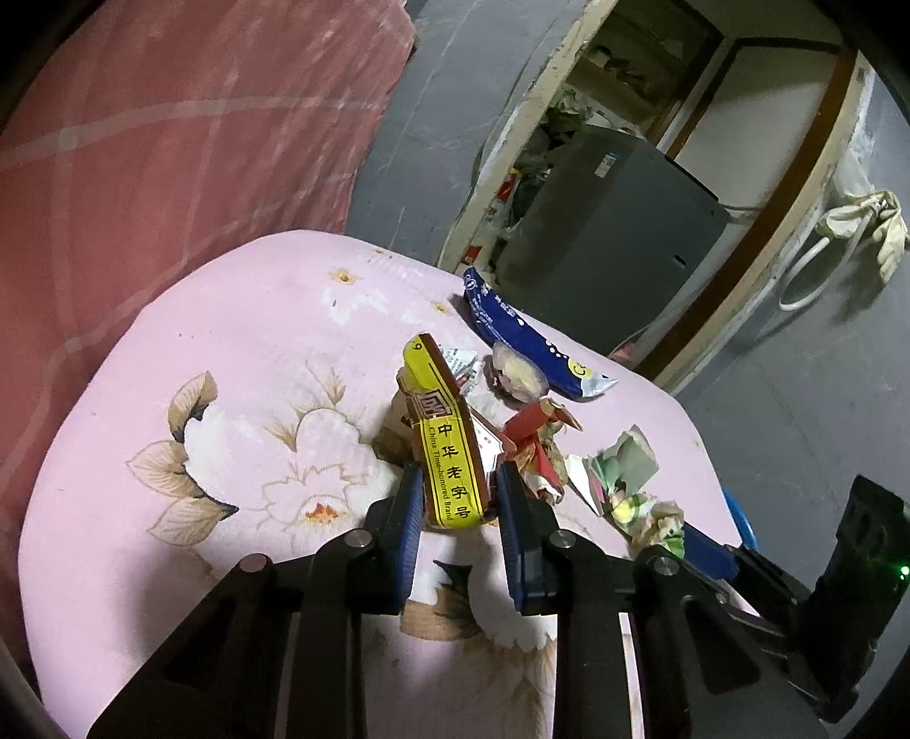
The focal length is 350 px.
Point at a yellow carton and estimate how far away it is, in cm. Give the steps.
Pixel: (449, 455)
Edge pixels: (414, 437), (472, 424)
Apparent span = sqrt((472 - 414)**2 + (437 - 424)**2) = 59 px
Actual span ~ 2.0 cm
Depth = focal length * actual span / apparent span = 350 * 2.0 / 59 = 11.9 cm
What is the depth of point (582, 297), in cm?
111.4
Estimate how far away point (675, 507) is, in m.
0.149
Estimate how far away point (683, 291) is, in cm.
106.5
